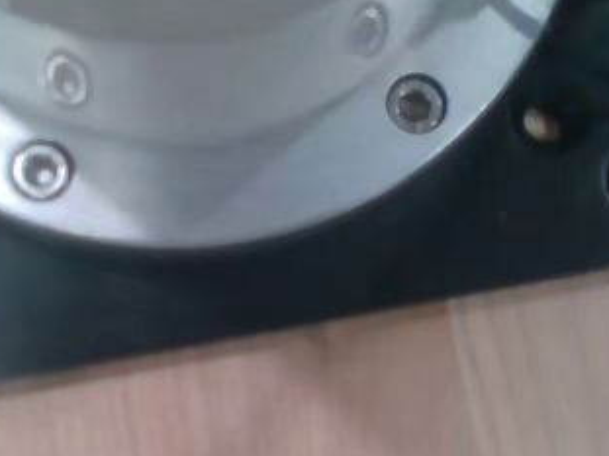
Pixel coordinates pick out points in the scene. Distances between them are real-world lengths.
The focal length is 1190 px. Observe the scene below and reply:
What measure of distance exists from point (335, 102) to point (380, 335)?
0.174 feet

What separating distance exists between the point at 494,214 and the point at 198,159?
0.054 meters

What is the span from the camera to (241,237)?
16.2cm

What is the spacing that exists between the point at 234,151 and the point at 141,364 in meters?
0.048

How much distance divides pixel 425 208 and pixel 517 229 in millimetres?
20

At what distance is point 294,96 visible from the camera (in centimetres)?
12.7

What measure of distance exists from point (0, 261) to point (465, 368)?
2.79 inches

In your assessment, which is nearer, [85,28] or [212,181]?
[85,28]

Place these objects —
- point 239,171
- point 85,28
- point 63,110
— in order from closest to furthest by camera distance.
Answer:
point 85,28 → point 63,110 → point 239,171

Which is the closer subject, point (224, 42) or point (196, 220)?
point (224, 42)

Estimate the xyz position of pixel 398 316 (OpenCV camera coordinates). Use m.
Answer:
(0.014, 0.013, 0.181)

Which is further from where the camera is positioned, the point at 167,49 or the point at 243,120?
the point at 243,120

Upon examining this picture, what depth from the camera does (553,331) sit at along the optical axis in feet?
0.598

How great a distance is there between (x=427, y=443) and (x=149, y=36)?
0.309 feet

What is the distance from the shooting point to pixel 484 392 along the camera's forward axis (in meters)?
0.180

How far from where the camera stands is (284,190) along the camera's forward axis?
162 mm

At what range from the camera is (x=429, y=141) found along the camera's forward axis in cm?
16.6

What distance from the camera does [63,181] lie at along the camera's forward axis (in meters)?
0.162

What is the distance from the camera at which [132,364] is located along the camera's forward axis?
0.584 feet

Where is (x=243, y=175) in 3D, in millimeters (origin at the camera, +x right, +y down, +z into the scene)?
(-8, -7, 155)

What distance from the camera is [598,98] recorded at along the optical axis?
185 mm

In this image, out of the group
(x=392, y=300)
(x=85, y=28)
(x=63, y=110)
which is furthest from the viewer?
(x=392, y=300)

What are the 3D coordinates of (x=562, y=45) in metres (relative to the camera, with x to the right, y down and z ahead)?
(0.036, -0.026, 0.172)
